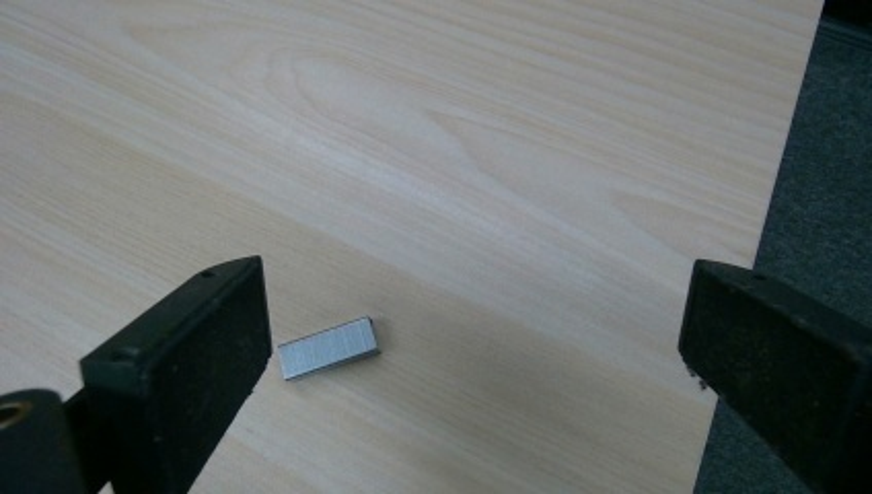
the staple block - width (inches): 0.5
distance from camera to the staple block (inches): 6.1
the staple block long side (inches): 1.3
